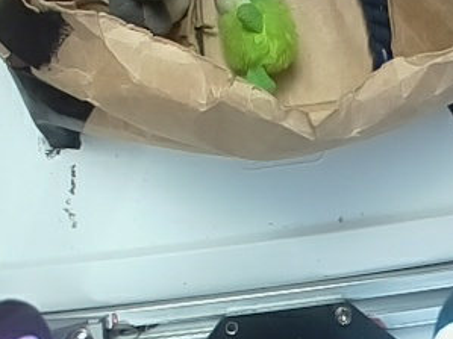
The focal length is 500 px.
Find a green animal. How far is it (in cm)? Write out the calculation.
Position in the image: (259, 38)
Endpoints: (220, 29), (291, 15)
Apparent size = √((291 - 220)² + (29 - 15)²) = 72 px
Physical size ≈ 3.7 cm
Depth = focal length · physical size / apparent size = 500 · 3.7 / 72 = 25.7 cm
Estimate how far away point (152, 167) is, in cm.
28.7
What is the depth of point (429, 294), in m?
0.277
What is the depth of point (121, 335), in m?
0.282
